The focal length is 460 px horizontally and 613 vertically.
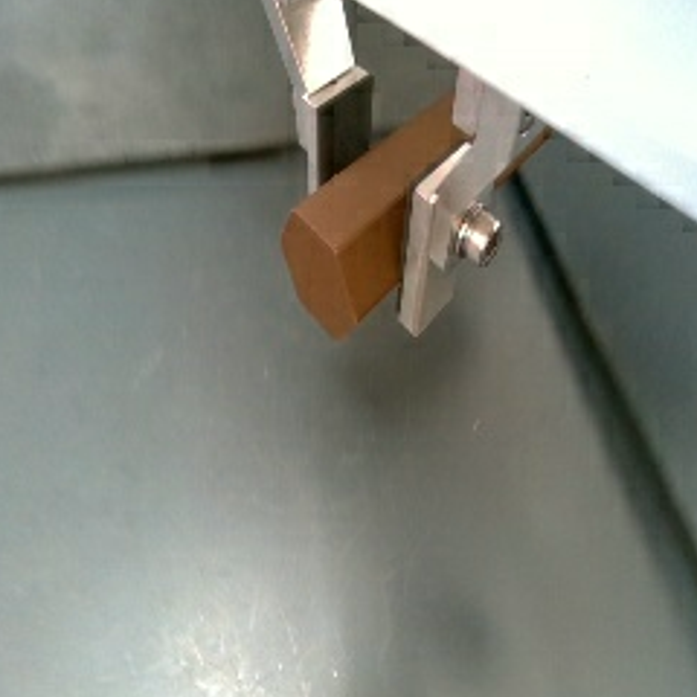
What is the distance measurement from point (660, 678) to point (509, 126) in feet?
0.425

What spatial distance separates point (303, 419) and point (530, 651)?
9.3 cm

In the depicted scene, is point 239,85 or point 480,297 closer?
point 480,297

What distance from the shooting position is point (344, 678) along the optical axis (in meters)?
0.132

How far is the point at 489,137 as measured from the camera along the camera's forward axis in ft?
0.343

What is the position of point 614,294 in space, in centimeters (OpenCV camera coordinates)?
(10.5, -1.6, 17.8)

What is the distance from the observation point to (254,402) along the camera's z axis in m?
0.173

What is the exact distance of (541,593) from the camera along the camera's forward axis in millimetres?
144

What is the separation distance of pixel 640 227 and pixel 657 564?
9.5cm

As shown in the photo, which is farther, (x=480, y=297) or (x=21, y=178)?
(x=21, y=178)

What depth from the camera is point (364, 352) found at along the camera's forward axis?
0.606ft

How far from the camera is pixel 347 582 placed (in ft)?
0.474

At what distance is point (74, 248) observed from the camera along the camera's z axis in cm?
20.7

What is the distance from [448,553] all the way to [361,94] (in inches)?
4.44

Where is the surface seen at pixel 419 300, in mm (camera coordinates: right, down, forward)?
(20, -10, 129)

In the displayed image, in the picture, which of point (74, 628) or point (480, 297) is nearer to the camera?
point (74, 628)

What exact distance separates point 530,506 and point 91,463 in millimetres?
155

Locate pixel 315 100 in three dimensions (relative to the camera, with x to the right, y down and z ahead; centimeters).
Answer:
(-1.0, -5.3, 13.0)

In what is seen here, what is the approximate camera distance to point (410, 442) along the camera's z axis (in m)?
0.167

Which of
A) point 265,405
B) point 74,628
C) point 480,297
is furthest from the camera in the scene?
point 480,297

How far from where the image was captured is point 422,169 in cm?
13.5

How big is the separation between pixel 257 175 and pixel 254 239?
35 mm

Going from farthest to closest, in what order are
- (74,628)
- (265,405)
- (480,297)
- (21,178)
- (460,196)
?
(21,178)
(480,297)
(265,405)
(74,628)
(460,196)
